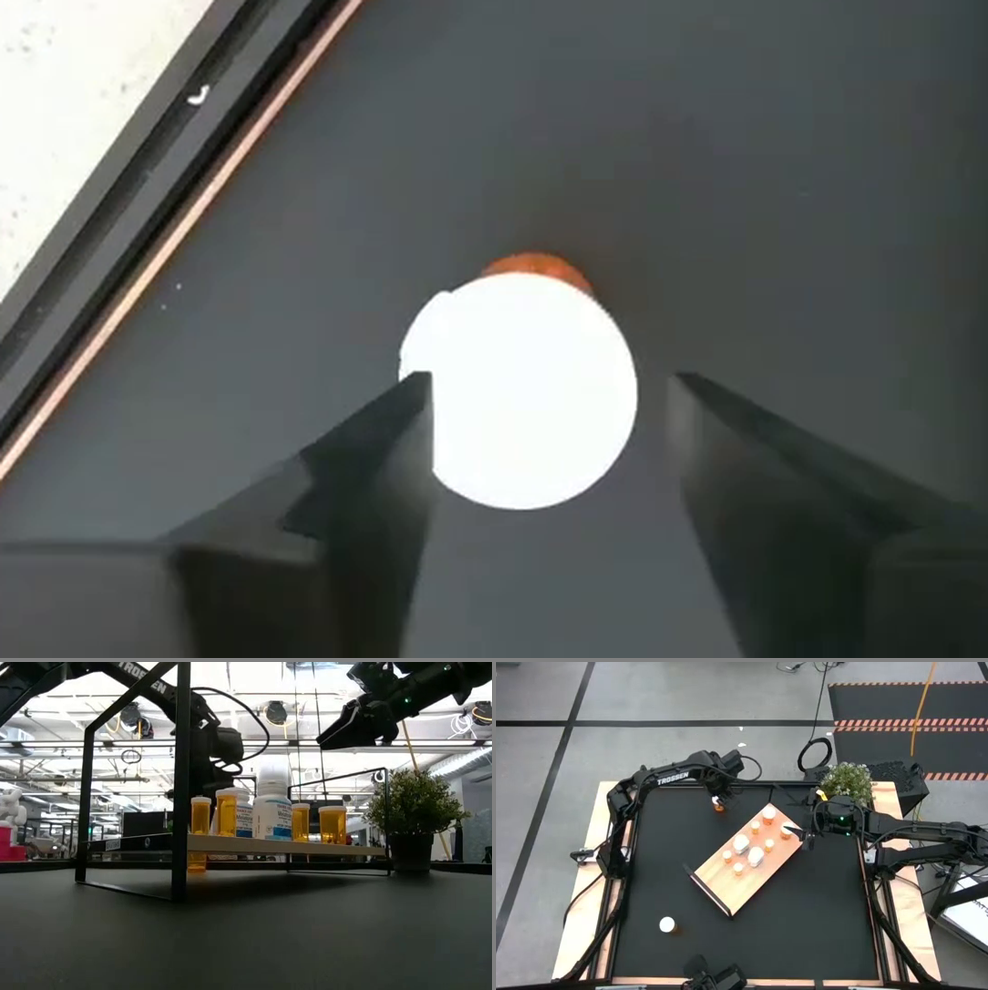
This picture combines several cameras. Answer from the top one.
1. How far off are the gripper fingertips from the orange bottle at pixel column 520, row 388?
0.3 inches
